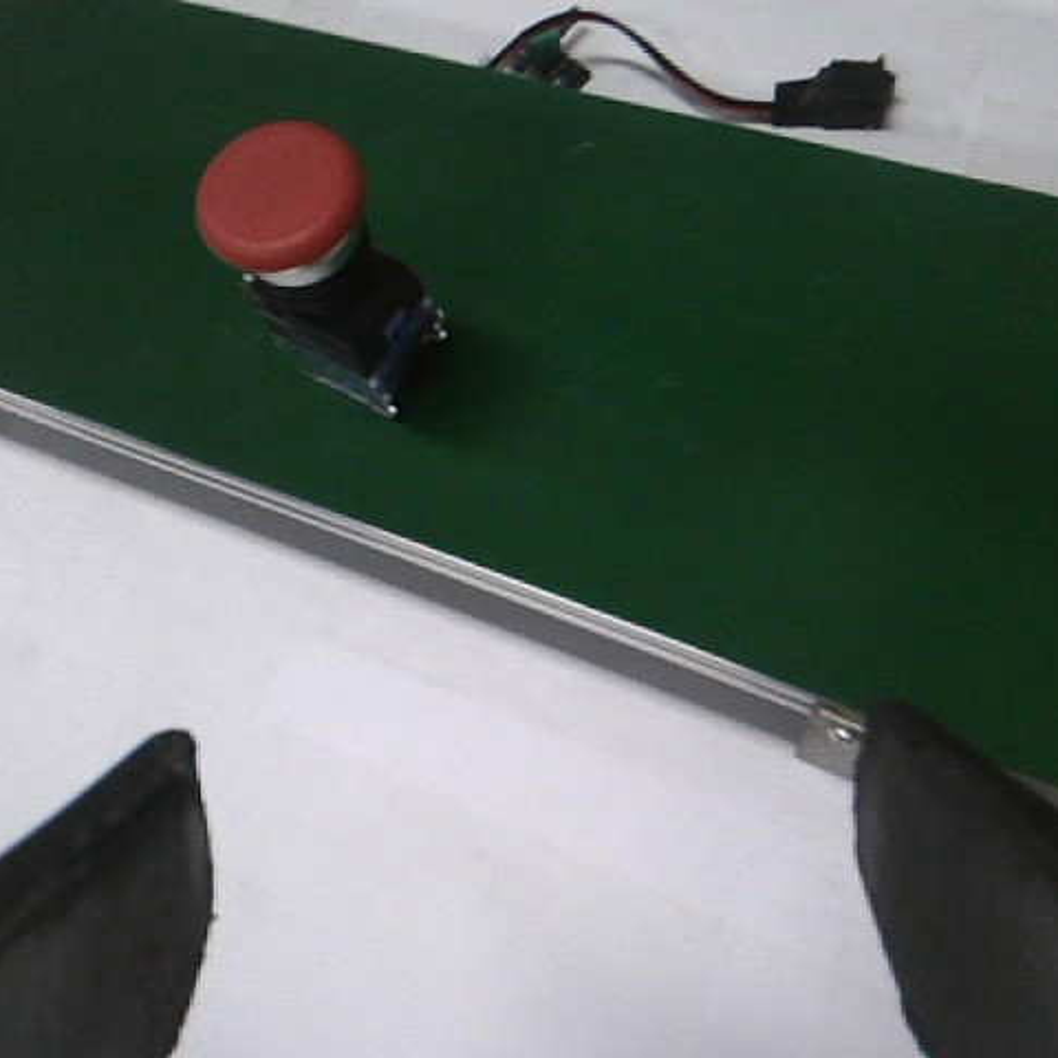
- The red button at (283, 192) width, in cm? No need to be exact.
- It measures about 4 centimeters.
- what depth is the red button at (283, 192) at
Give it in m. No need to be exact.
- Looks like 0.24 meters.
